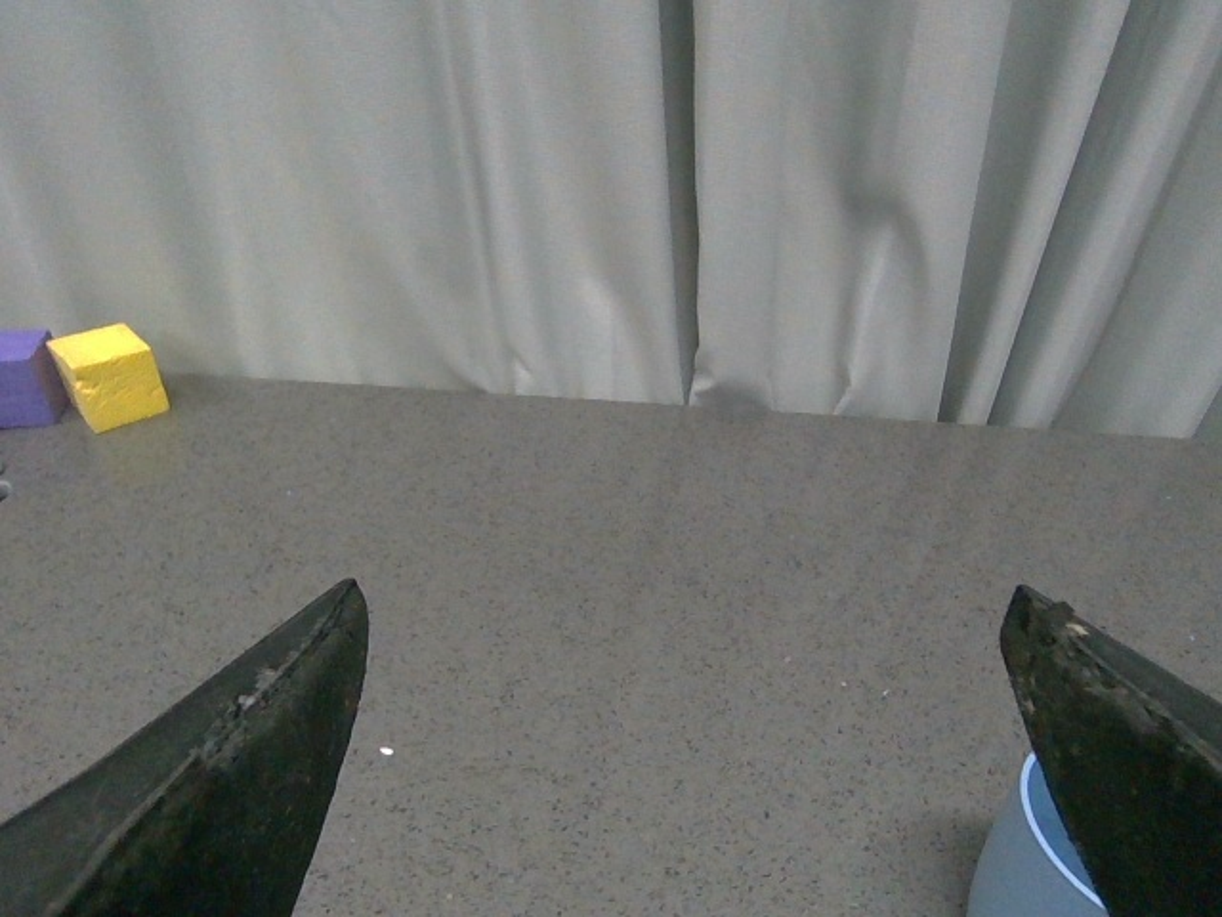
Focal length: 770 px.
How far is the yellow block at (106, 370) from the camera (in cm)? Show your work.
Actual span ≈ 8.0 cm
Edge pixels: (93, 330), (124, 422)
Apparent span = √((124 - 93)² + (422 - 330)²) = 97 px
Depth = focal length · actual span / apparent span = 770 · 8.0 / 97 = 63.5 cm
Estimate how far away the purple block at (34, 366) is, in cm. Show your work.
Actual span ≈ 7.7 cm
Edge pixels: (34, 329), (34, 425)
Apparent span = 425 - 329 = 96 px
Depth = focal length · actual span / apparent span = 770 · 7.7 / 96 = 61.8 cm
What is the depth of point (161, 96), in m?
0.565
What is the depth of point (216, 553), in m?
0.492
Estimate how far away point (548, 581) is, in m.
0.489
